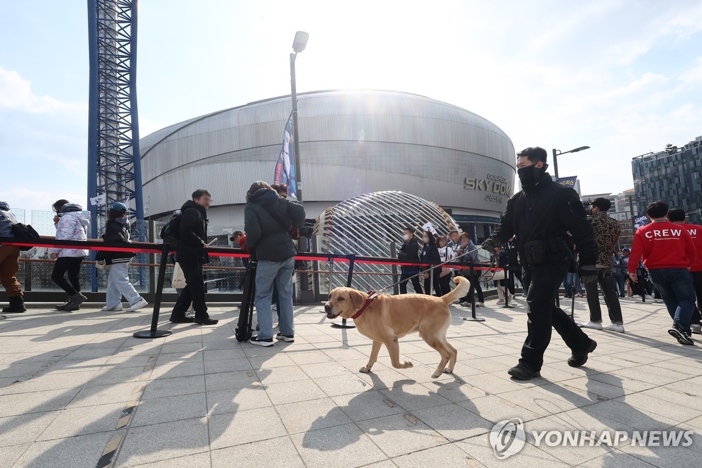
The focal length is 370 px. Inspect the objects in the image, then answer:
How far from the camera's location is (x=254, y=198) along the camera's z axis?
4.48 meters

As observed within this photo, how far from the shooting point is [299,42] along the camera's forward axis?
10.5m

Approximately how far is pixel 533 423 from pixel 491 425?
27cm

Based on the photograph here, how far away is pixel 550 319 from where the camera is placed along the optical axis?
3.37 m

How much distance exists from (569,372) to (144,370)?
3879 mm

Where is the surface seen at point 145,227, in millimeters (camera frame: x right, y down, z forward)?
(-4958, -163, 8984)

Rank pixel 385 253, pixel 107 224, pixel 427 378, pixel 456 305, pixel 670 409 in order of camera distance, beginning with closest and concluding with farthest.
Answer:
pixel 670 409
pixel 427 378
pixel 107 224
pixel 456 305
pixel 385 253

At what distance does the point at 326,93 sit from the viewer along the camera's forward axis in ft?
137

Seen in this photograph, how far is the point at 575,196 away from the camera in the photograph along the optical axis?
3.38 meters

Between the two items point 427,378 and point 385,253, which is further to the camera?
point 385,253

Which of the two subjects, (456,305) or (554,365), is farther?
(456,305)

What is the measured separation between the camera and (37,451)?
1888mm

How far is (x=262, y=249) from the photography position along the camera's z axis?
14.6 feet

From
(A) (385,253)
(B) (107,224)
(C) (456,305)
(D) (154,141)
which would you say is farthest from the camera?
(D) (154,141)

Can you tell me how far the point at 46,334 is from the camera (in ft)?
15.5

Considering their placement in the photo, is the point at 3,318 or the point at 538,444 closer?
the point at 538,444

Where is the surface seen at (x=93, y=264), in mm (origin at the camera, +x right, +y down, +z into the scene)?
(-6030, 705, 8695)

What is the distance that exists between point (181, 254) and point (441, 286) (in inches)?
233

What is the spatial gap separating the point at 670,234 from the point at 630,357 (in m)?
2.08

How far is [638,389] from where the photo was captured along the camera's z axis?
2.96m

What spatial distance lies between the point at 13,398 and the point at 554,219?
4461mm

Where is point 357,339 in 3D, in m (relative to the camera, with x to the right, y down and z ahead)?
(0.09, 1.38, 4.87)

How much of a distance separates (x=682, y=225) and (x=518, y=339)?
3.06 metres
